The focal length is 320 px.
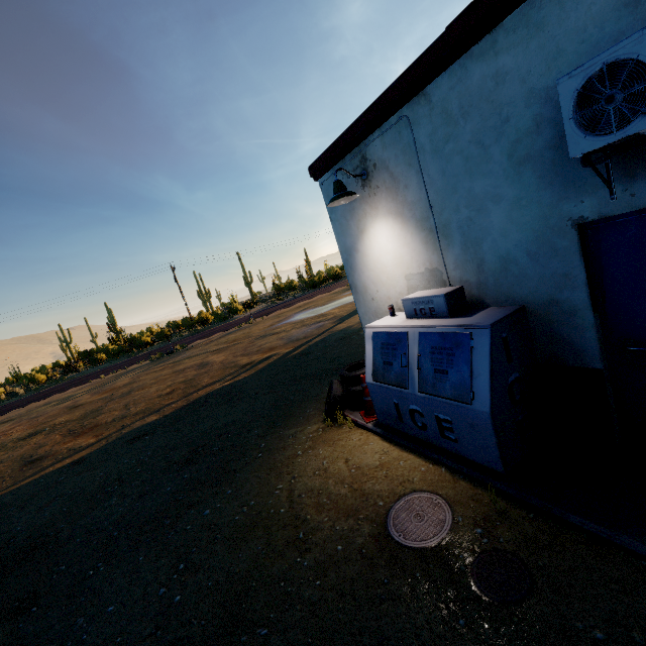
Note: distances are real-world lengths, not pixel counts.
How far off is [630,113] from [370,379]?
3667mm

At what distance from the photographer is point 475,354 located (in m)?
3.23

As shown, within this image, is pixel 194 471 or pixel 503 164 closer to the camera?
pixel 503 164

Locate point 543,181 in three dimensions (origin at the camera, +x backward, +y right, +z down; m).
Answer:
(-2.87, 1.96, -1.26)

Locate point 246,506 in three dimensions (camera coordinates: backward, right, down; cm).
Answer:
(-440, -104, 249)

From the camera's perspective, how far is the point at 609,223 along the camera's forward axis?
2.65 metres

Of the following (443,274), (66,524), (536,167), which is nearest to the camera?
(536,167)

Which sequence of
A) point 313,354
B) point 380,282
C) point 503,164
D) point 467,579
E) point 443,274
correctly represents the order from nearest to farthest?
point 467,579, point 503,164, point 443,274, point 380,282, point 313,354

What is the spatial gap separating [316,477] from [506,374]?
108 inches

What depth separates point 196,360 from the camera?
18.1 metres

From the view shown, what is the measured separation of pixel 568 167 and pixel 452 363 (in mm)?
2001

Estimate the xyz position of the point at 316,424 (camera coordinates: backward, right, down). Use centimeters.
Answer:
(-588, -12, 185)

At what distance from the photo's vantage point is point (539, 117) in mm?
2740

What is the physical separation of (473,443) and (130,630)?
3894 mm

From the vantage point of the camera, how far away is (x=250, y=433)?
6652mm

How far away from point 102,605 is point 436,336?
481 centimetres

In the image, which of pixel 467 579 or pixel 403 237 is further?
pixel 403 237

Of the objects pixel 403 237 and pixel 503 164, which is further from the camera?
pixel 403 237

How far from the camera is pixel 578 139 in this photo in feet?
7.39

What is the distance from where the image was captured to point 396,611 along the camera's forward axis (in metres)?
2.49

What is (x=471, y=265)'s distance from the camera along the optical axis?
375 cm

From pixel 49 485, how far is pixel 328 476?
751 centimetres

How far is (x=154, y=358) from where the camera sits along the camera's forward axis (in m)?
23.7
